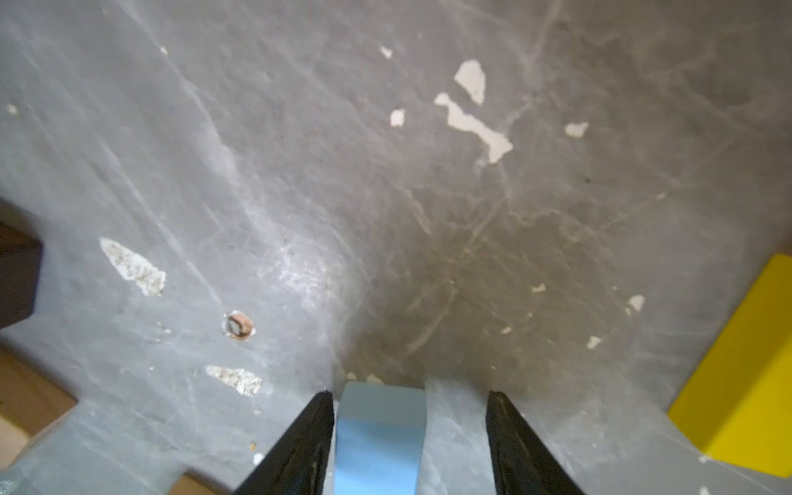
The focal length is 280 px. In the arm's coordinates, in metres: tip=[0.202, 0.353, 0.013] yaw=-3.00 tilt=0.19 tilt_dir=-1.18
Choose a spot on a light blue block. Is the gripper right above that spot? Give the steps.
Light blue block: at (380, 432)
Spot straight below the gripper: (406, 408)
Offset right in the image ≈ -0.007 m
Offset up in the image ≈ 0.001 m
Image right, in the arm's axes = (cos(yaw), sin(yaw)) = (cos(-3.00), sin(-3.00)) = (-0.990, -0.141)
Image up, in the arm's axes = (-sin(yaw), cos(yaw)) = (0.141, -0.990)
Move = offset right × image right + offset up × image up = -0.007 × (-0.990, -0.141) + 0.001 × (0.141, -0.990) = (0.007, 0.000) m
Target = tip + move = (0.202, 0.353) + (0.007, 0.000) = (0.209, 0.353) m
Length of the move = √(0.007² + 0.000²) = 0.007 m
Lined up (within 0.02 m)? 0.007 < 0.02, so yes
